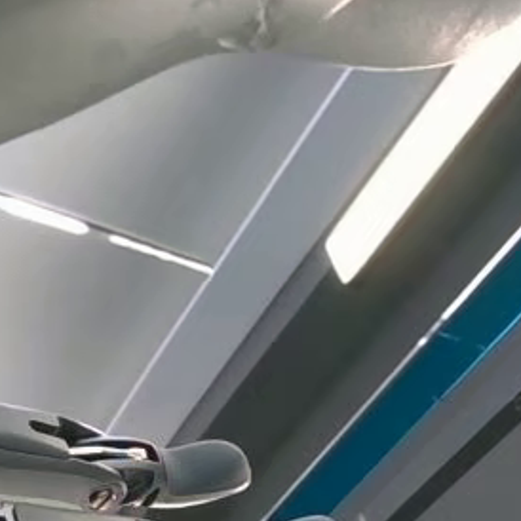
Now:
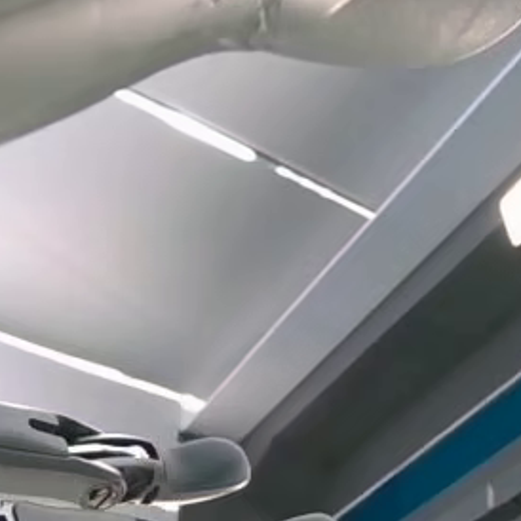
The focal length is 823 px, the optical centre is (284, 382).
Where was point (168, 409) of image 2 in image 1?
hidden
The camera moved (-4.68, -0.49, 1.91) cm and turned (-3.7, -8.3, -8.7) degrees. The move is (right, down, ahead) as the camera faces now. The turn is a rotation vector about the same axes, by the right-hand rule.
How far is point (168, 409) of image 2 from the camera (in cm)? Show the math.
In image 1: hidden, so can't triangulate
Estimated depth: about 297.2 cm
